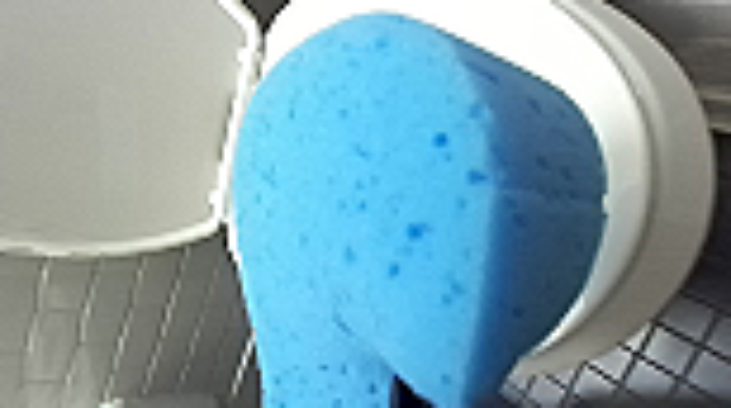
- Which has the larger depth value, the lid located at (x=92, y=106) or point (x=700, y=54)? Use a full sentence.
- Of the pair the lid located at (x=92, y=106) and point (x=700, y=54), the one farther out is the lid located at (x=92, y=106).
